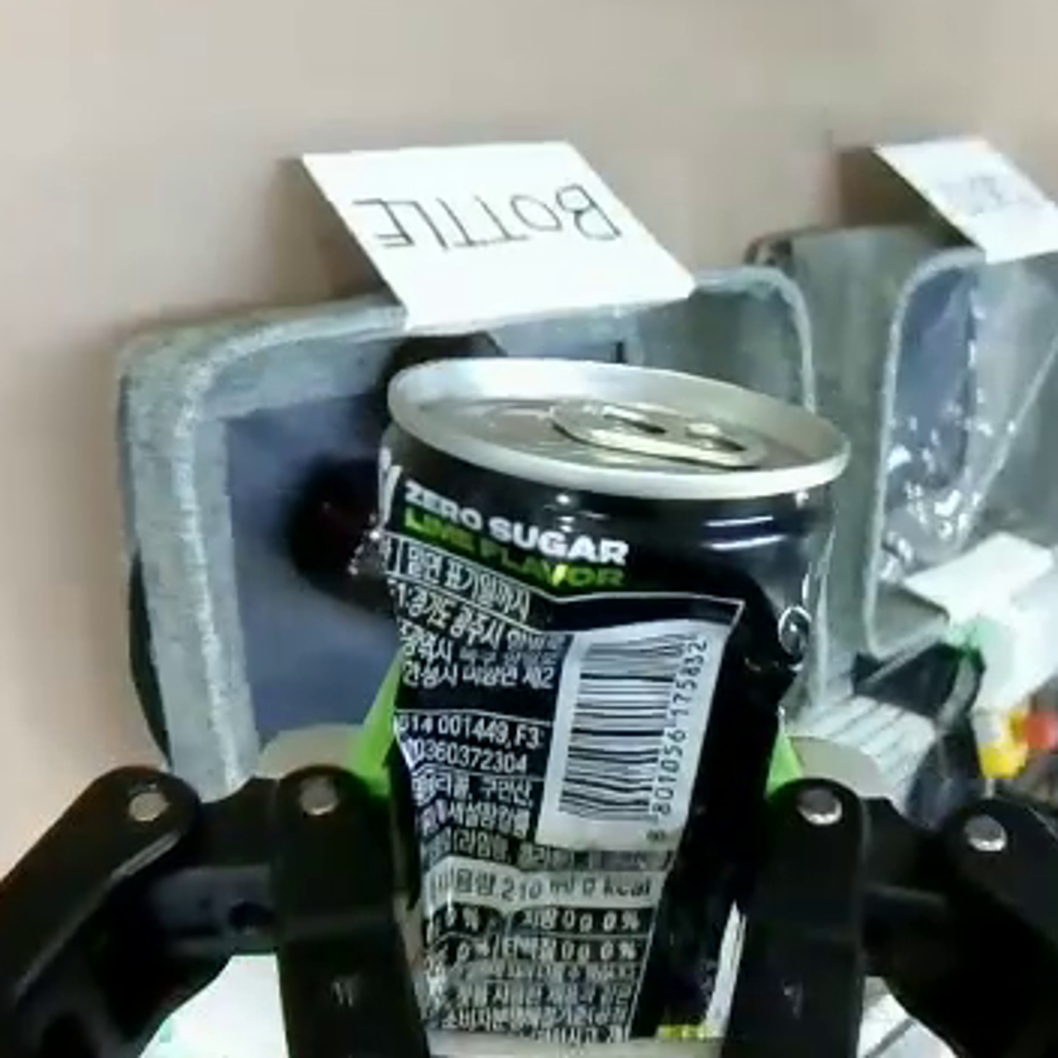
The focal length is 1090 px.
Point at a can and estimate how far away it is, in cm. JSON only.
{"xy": [605, 530], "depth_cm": 10.0}
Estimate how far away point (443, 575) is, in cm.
10.6
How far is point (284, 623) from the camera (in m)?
0.431
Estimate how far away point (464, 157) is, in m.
0.434
